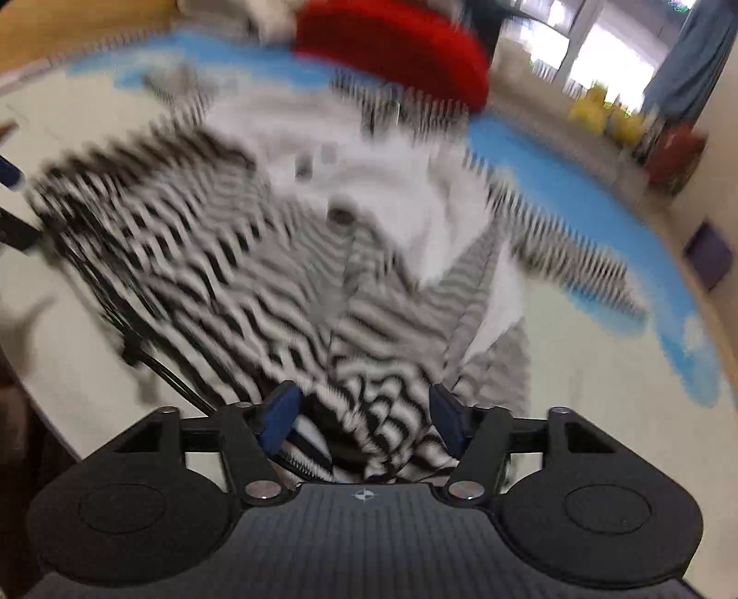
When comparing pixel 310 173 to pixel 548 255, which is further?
pixel 548 255

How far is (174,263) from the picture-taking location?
227mm

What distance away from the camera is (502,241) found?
380 mm

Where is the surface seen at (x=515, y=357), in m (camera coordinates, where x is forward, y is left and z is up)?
(0.278, -0.132, -0.042)

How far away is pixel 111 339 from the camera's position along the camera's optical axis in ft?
0.597

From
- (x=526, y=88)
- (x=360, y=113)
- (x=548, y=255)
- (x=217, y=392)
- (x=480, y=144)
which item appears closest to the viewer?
(x=217, y=392)

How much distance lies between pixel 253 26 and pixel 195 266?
930 mm

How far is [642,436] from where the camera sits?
0.905 ft

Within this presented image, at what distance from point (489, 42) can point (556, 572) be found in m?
1.184

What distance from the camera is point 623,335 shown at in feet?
1.277

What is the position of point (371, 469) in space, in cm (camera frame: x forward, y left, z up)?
(17.7, -0.3, -8.9)

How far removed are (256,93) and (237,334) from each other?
1.400 ft

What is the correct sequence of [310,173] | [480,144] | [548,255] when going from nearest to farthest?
1. [310,173]
2. [548,255]
3. [480,144]

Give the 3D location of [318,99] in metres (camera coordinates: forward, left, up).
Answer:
(0.481, 0.077, 0.345)

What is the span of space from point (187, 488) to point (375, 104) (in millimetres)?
690

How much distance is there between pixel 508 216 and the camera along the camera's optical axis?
0.434 m

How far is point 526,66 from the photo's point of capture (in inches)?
39.80

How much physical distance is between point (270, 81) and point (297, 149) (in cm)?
37.6

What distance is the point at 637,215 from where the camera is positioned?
3.282 feet

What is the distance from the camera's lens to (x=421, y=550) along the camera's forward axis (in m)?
0.042

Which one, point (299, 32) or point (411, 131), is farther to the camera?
point (299, 32)

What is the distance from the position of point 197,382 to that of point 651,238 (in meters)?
1.345

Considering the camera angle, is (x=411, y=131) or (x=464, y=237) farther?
(x=411, y=131)
